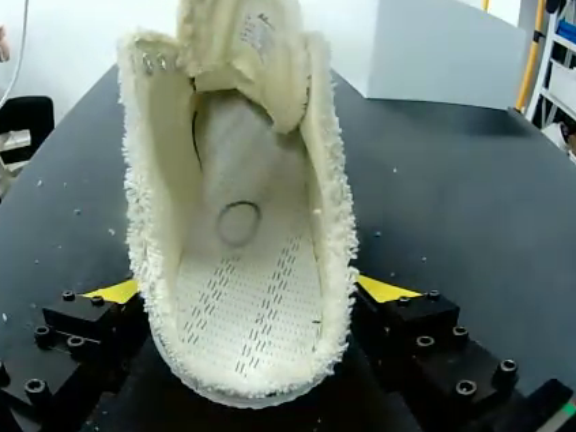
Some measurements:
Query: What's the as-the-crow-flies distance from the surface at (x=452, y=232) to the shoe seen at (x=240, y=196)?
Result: about 13.6 cm
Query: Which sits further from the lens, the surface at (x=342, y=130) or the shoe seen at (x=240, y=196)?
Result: the surface at (x=342, y=130)
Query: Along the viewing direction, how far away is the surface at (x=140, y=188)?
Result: about 8.5 cm
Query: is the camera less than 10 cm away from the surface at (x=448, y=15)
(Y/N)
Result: N
